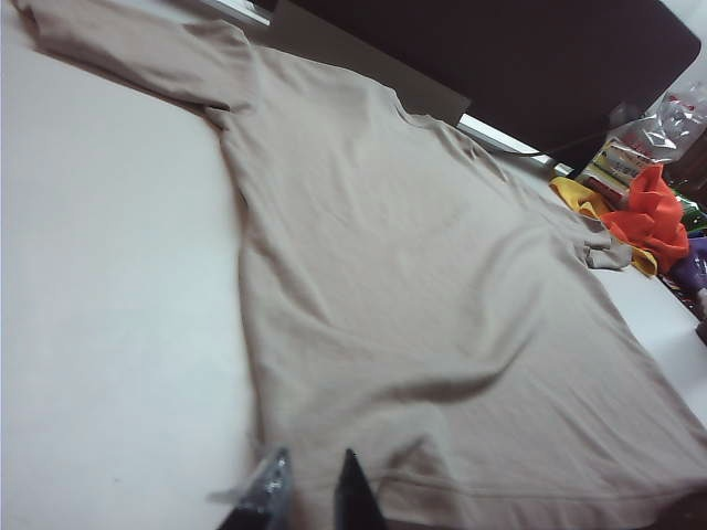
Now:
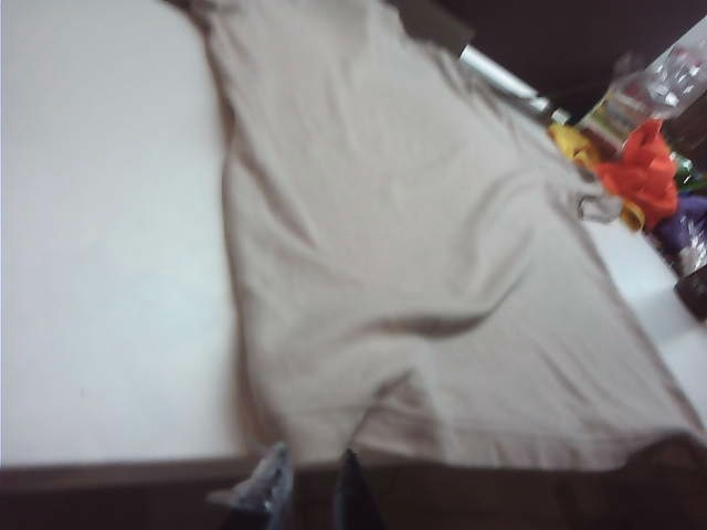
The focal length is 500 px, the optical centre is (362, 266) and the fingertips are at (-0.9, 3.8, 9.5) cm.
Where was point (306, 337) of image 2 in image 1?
[320, 411]
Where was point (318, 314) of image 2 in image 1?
[330, 387]
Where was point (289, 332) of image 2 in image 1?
[304, 408]
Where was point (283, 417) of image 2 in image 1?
[299, 493]
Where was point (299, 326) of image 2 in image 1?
[313, 401]
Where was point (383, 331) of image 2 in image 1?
[394, 400]
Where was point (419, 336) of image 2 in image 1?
[430, 402]
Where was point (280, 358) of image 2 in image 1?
[295, 434]
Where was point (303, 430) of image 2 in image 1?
[319, 504]
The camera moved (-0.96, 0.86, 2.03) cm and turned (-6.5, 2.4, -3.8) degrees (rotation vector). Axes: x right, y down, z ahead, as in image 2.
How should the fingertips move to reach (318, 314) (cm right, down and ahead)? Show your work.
Same point in image 1: (330, 387)
Lens distortion: small
Without the rotation = (330, 387) rotated by (6.5, -2.4, 3.8) degrees = (304, 326)
Parallax in x = 304 - 318 = -14 px
Pixels from centre = 304 - 362 = -58 px
Depth = (focal length * move right - pixels from centre * move ahead) / parallax = (500 * (-0.96) - (-58) * 2.03) / (-14) = (-480 - (-117.74)) / (-14) = -362.26 / (-14) = 25.9 cm
Right of the camera = (x - centre x) * depth / focal length = (318 - 362) * 25.9 / 500 = -2.3 cm
Down from the camera = (y - centre y) * depth / focal length = (314 - 266) * 25.9 / 500 = 2.5 cm
From the fingertips = (right, down, depth) - fingertips = (-2.3, 2.5, 25.9) - (-0.9, 3.8, 9.5) = (-1.4, -1.3, 16.4) cm
Would closing now pinch that exact spot? no
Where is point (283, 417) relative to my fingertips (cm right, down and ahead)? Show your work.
Same point in image 1: (299, 493)
Lens distortion: small
Without the rotation = (299, 493) rotated by (6.5, -2.4, 3.8) degrees = (268, 424)
Parallax in x = 268 - 283 = -15 px
Pixels from centre = 268 - 362 = -94 px
Depth = (focal length * move right - pixels from centre * move ahead) / parallax = (500 * (-0.96) - (-94) * 2.03) / (-15) = (-480 - (-190.82)) / (-15) = -289.18 / (-15) = 19.3 cm
Right of the camera = (x - centre x) * depth / focal length = (283 - 362) * 19.3 / 500 = -3.0 cm
Down from the camera = (y - centre y) * depth / focal length = (417 - 266) * 19.3 / 500 = 5.8 cm
From the fingertips = (right, down, depth) - fingertips = (-3.0, 5.8, 19.3) - (-0.9, 3.8, 9.5) = (-2.1, 2.0, 9.8) cm
Would closing now pinch that exact spot? no
